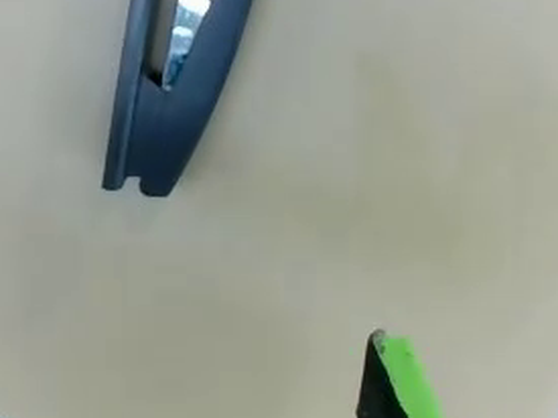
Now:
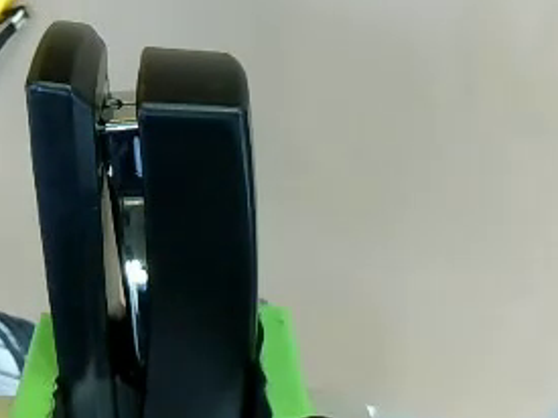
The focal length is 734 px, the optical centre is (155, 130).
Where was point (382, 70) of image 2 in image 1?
[269, 160]
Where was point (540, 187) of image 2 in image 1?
[446, 316]
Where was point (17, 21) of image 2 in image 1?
out of view
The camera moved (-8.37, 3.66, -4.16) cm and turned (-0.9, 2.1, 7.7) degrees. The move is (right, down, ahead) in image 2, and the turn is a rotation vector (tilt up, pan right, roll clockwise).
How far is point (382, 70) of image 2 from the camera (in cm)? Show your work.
In image 1: (269, 160)
Lens distortion: too large to triangulate
Depth ~ 39.8 cm
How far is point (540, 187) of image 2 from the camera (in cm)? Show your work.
In image 1: (446, 316)
Lens distortion: too large to triangulate
Depth ~ 40.3 cm
